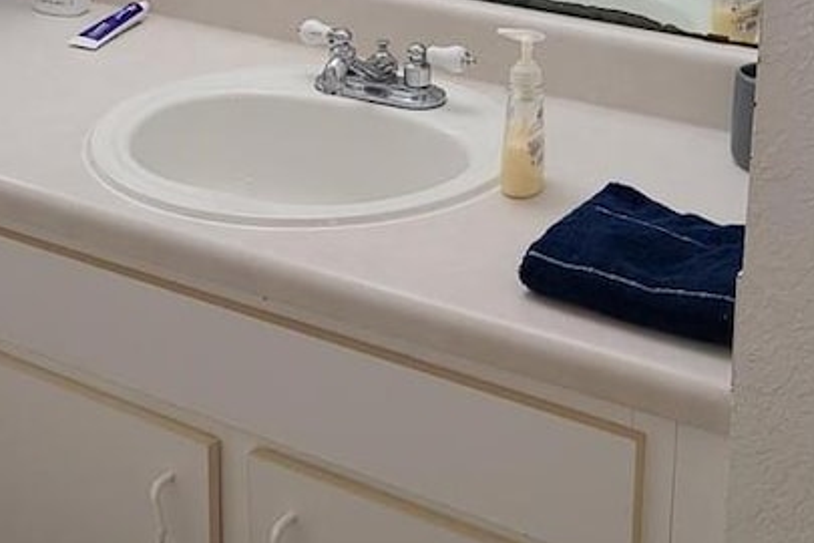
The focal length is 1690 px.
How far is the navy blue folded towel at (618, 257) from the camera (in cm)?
137.0
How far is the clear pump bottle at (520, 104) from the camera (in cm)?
158.5
